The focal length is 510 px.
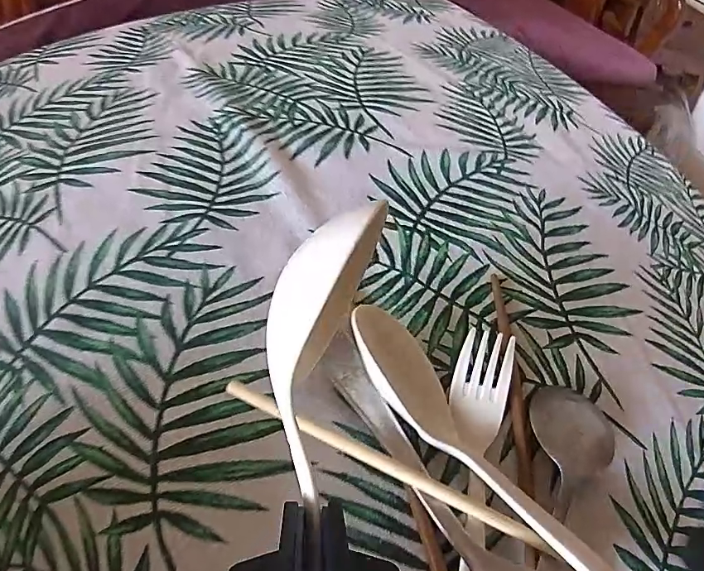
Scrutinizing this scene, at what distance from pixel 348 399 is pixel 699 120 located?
1850 mm

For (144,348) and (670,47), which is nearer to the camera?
(144,348)

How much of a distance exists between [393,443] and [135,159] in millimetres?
221

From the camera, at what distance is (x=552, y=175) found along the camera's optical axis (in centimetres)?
33.1

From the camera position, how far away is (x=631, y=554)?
0.168 m

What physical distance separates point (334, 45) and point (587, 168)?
23.3 cm

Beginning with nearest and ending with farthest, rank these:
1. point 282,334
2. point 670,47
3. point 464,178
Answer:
point 282,334 → point 464,178 → point 670,47

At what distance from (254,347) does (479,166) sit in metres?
0.195

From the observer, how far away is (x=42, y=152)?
278mm

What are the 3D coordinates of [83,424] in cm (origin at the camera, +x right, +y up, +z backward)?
(-10.4, -5.1, -17.2)

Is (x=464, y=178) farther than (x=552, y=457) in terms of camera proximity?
Yes

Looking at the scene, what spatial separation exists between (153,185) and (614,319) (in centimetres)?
26.1

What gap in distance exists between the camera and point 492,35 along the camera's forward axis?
51.2 centimetres

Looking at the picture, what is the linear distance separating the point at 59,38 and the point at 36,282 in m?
0.688

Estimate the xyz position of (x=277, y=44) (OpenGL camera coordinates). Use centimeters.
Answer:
(-5.9, 21.4, -40.8)

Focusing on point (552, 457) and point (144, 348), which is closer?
point (552, 457)

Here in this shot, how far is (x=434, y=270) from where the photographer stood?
0.816 feet

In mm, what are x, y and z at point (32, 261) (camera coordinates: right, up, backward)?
(-159, 19, -222)

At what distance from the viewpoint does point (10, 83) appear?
0.348 m

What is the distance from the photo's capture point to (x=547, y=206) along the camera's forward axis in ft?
0.999

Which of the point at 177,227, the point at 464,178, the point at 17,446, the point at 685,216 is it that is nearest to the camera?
the point at 17,446

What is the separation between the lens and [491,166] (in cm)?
32.0

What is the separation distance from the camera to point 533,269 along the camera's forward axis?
264 millimetres
